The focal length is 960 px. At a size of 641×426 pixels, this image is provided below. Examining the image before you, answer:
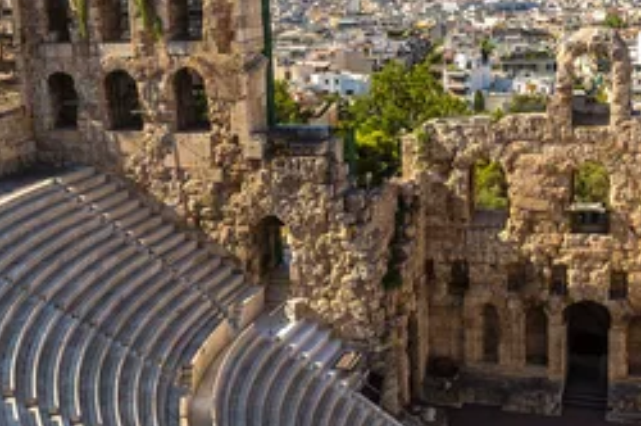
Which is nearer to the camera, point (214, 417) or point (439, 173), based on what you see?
point (214, 417)

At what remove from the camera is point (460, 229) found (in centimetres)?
2561

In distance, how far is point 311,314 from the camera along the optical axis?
78.0 ft

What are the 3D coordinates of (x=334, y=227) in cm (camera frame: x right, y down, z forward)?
(35, 32, 2310)

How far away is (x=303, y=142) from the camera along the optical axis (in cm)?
2379

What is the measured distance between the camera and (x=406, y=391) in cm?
2485

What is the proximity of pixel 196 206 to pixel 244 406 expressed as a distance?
6.83 metres

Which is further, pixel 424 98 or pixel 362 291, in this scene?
pixel 424 98

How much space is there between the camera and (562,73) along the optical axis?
23754 mm

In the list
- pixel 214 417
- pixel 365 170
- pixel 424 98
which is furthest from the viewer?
pixel 424 98

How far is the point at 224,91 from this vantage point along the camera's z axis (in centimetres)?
2346

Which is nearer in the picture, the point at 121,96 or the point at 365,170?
the point at 121,96

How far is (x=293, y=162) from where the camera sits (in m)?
23.3

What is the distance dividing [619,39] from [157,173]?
12040 millimetres

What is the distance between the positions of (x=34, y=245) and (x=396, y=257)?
28.2 ft

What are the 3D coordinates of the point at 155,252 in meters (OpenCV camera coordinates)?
(-3.89, 0.92, 22.85)

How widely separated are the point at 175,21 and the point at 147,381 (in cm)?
962

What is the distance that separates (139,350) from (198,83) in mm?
8531

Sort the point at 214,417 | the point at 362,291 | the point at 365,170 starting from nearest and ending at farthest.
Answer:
the point at 214,417, the point at 362,291, the point at 365,170

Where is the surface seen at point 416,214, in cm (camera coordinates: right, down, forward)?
(254, 2, 2527)

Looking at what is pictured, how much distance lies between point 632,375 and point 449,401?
4901mm

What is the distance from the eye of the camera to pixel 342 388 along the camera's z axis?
70.6 ft

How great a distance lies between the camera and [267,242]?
25590mm
